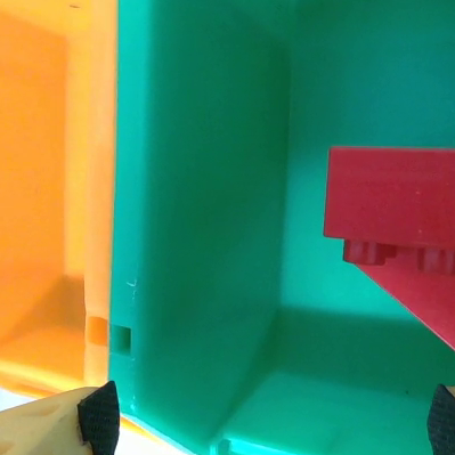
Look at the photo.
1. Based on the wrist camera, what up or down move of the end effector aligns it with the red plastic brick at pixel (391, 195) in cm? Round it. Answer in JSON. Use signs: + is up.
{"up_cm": 4}
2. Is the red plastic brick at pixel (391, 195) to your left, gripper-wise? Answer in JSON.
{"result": false}
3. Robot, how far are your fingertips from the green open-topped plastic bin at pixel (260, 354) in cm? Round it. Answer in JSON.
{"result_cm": 7}
